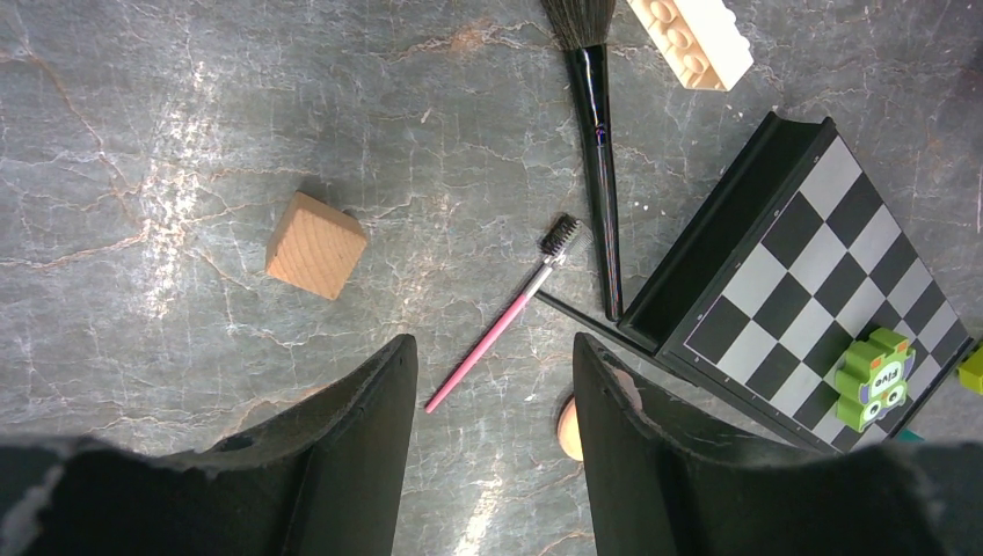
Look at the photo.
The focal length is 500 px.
Taking the wooden cube at x=315, y=246 as the reference point, is the green toy block at x=879, y=359 to the right or to the left in the picture?
a. right
b. left
a.
Getting the black long-handled brush at x=588, y=68 to the green toy block at x=879, y=359 means moving it which way on screen, right or left?
a. left
b. right
b.
To put the green toy block at x=879, y=359 at the wooden cube at x=315, y=246, which way in the frame must it move? Select up or down.
a. down
b. up
b.
Toward the green toy block at x=879, y=359, does the black long-handled brush at x=588, y=68 need to move up or down in the image?
a. down
b. up
a.
